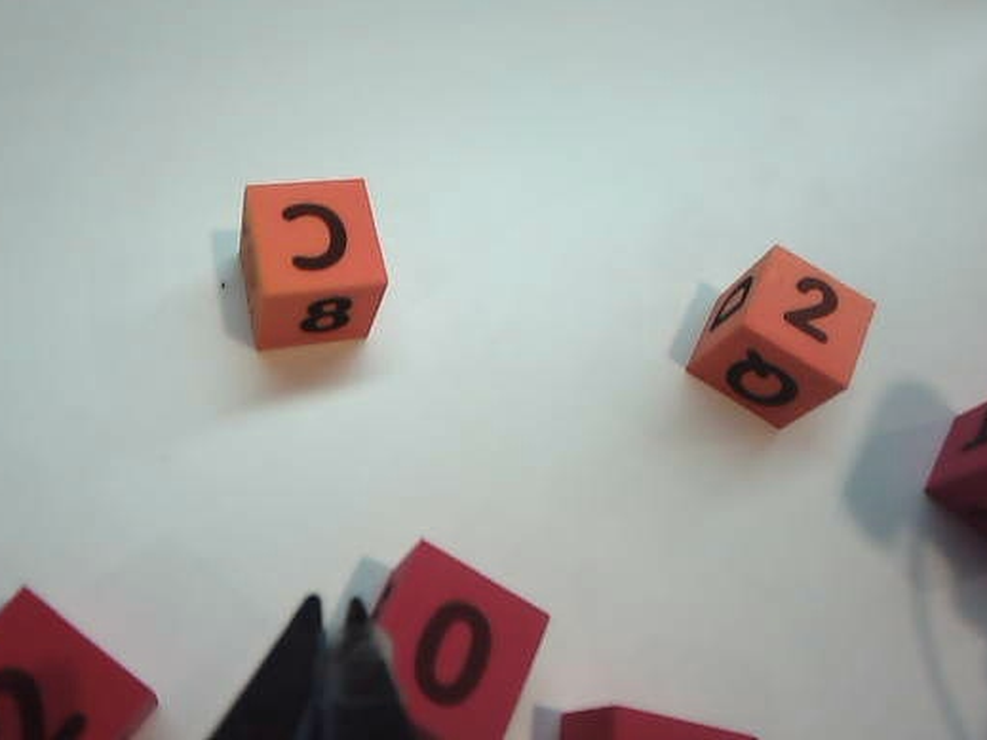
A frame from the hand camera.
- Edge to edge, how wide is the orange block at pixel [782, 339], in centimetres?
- Approx. 6.7 centimetres.
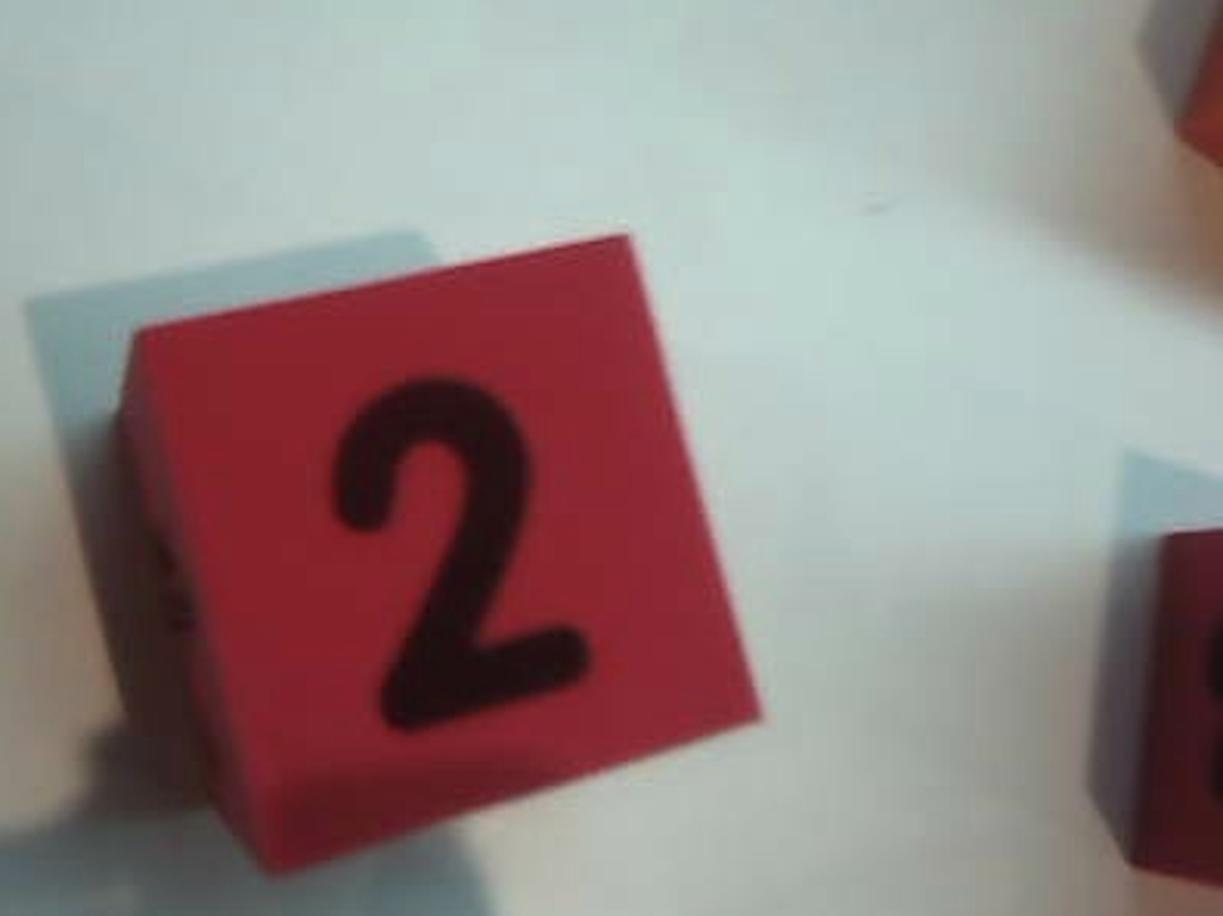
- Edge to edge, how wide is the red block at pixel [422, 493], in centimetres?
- Approx. 5.0 centimetres.
